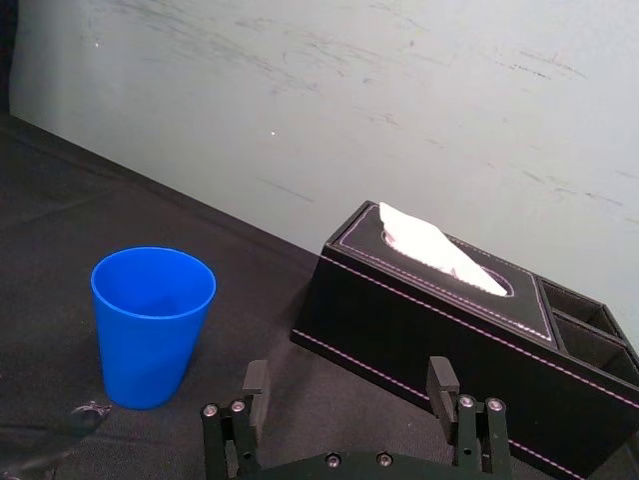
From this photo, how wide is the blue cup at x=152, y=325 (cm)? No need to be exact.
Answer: roughly 5 cm
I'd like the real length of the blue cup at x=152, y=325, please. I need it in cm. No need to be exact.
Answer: roughly 10 cm
